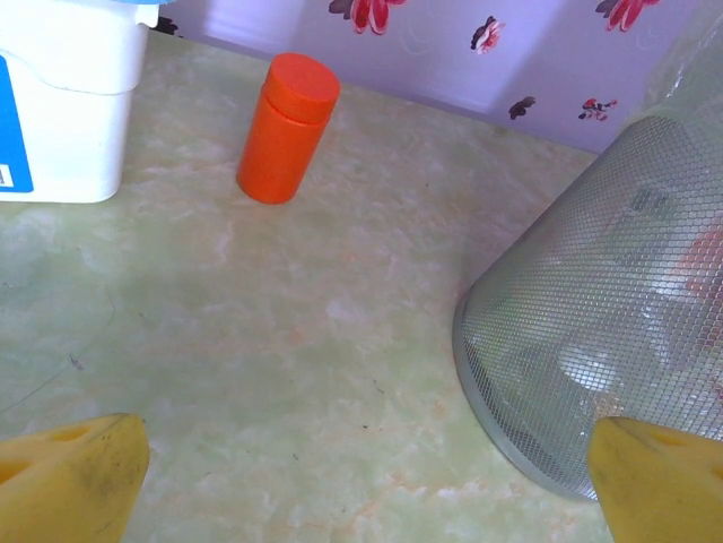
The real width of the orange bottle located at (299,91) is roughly 4.9 centimeters.
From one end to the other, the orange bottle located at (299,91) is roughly 11.7 centimeters.
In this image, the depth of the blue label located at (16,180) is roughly 25.9 centimeters.
